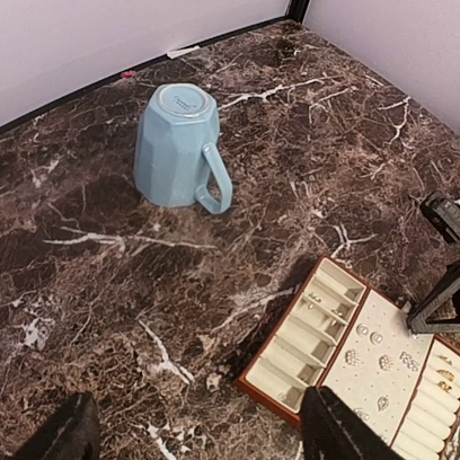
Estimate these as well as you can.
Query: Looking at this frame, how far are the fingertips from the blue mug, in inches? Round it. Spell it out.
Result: Eleven inches
